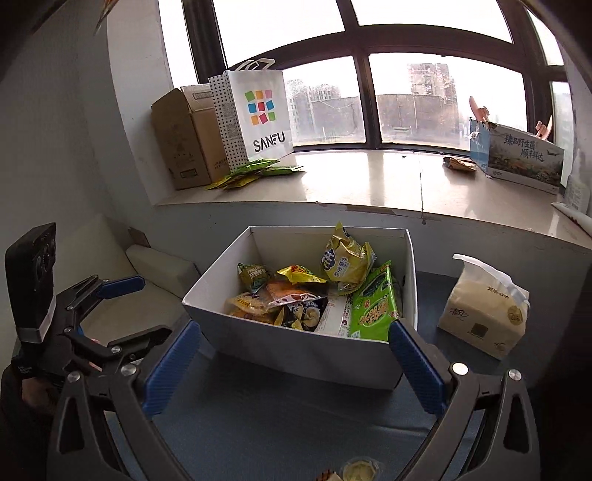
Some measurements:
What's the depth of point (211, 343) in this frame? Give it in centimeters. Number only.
33
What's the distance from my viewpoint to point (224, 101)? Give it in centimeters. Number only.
63
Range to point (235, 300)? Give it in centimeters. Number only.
36
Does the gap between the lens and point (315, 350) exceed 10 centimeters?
Yes
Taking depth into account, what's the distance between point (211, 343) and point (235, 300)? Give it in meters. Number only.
0.08
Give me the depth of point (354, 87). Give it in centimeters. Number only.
69
